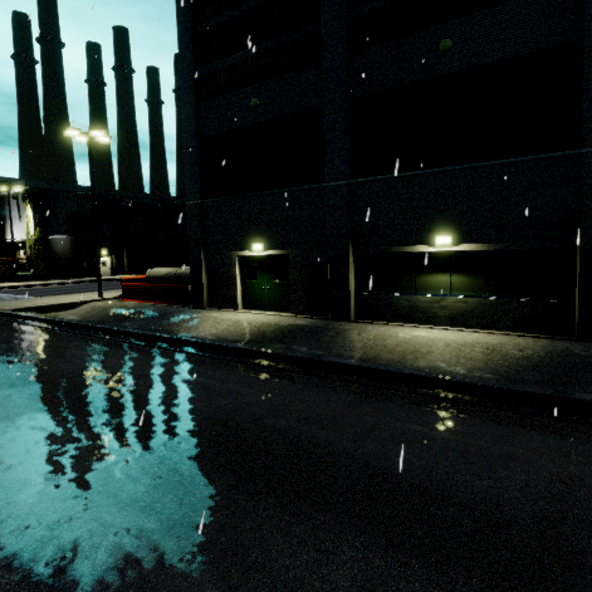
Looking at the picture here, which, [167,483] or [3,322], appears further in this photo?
[3,322]

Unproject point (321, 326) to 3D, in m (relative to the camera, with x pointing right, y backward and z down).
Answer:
(0.94, -14.25, 1.07)

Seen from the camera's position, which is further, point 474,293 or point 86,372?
point 474,293

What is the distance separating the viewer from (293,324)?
579 inches

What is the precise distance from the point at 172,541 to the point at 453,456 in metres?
3.51

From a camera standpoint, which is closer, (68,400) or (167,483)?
(167,483)

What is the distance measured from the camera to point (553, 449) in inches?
209

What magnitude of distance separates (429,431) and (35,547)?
16.1ft

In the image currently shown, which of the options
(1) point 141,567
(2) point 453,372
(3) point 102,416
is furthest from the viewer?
(2) point 453,372

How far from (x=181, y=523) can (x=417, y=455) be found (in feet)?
9.89

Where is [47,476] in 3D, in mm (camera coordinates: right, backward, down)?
(-3147, -5460, 2306)

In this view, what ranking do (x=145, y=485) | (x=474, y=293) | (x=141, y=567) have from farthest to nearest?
(x=474, y=293) > (x=145, y=485) > (x=141, y=567)

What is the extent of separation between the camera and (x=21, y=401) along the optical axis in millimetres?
8359

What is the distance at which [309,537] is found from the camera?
13.1ft

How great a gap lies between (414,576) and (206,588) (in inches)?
68.9

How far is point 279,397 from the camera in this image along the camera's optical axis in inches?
307

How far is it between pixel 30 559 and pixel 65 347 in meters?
10.2

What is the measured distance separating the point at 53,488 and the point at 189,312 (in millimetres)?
14007

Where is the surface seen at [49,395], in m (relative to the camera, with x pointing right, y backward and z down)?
(-4.97, -8.65, 2.01)

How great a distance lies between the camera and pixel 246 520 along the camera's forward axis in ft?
14.1

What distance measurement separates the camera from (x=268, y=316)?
16.9m

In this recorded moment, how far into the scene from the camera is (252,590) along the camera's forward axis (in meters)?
3.44

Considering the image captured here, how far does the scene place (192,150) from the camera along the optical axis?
18.9m
